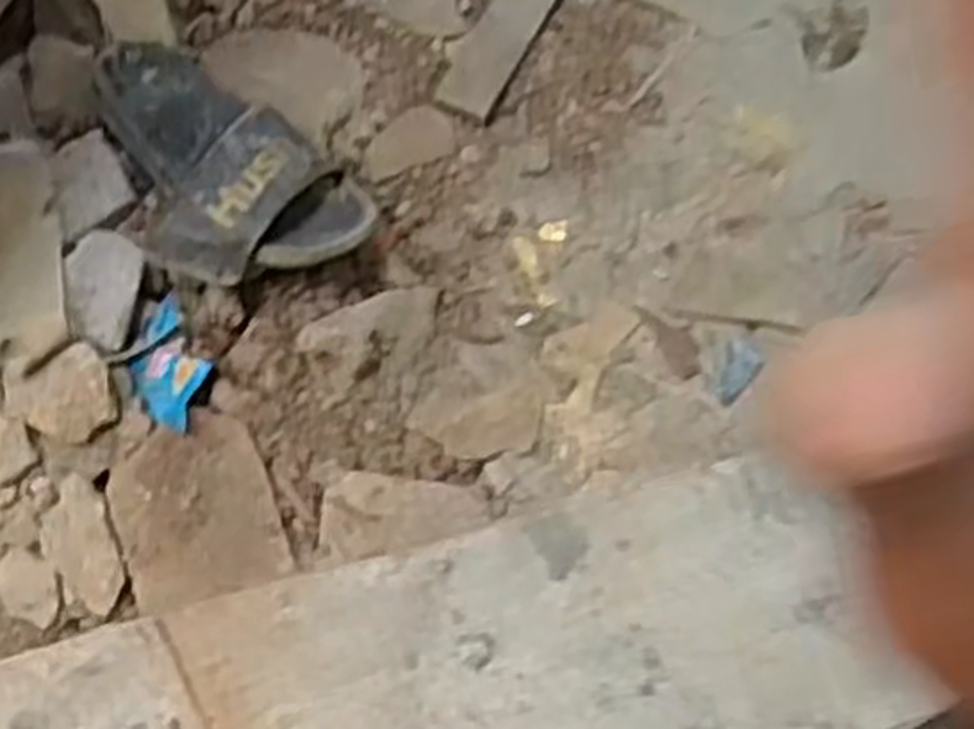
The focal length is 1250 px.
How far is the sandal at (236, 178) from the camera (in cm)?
90.3
